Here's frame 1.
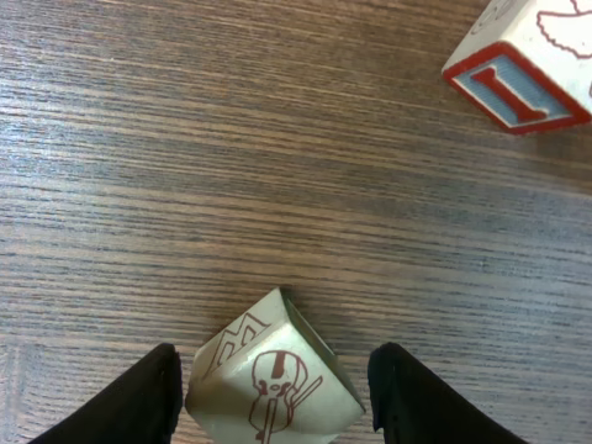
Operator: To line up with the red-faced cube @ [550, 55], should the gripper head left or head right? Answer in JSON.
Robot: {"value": "right"}
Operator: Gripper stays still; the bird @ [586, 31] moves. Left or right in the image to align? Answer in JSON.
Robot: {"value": "left"}
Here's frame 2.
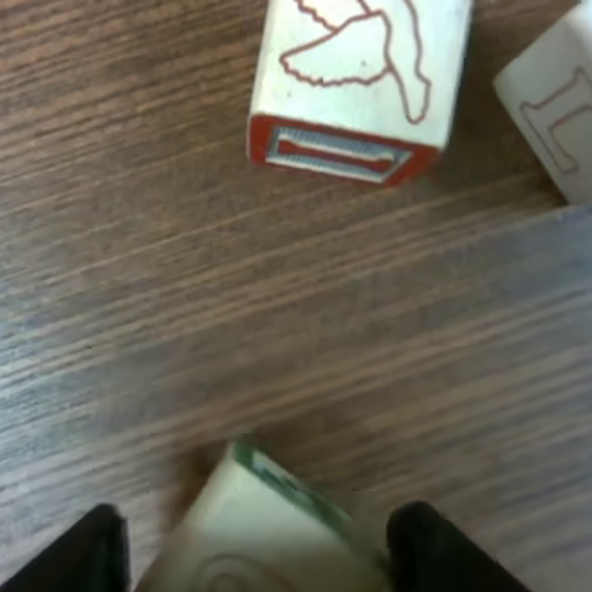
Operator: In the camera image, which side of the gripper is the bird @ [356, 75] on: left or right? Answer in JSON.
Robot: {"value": "right"}
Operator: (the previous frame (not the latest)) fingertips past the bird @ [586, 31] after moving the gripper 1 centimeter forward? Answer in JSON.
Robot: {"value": false}
